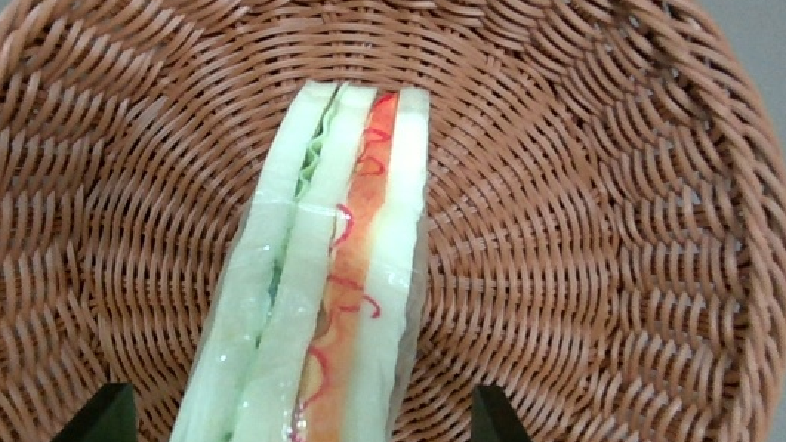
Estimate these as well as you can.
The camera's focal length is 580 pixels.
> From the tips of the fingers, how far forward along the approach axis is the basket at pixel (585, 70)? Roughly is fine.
Roughly 2 inches.
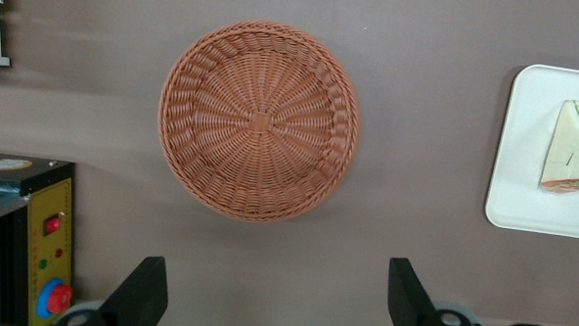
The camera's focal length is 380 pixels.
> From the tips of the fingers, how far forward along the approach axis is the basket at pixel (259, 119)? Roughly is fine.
Roughly 17 inches.
